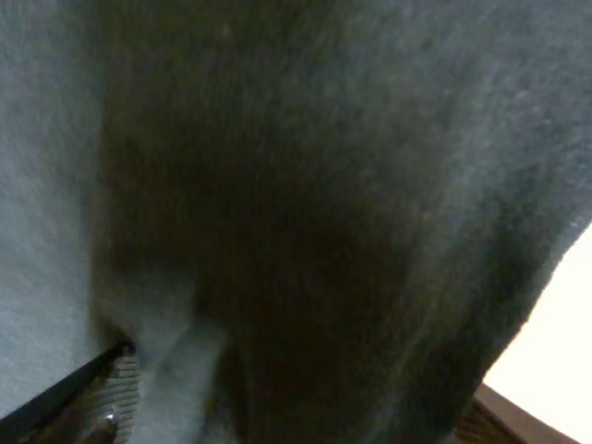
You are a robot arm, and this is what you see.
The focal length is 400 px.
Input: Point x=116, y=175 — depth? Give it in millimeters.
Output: 79 mm
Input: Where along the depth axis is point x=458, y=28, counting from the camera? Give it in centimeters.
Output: 6.4 cm
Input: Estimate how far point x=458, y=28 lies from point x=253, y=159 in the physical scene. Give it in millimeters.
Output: 39 mm
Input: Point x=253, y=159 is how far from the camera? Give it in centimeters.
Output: 7.4 cm
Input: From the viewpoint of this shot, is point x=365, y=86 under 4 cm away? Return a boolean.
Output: false
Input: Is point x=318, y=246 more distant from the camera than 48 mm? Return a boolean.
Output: true
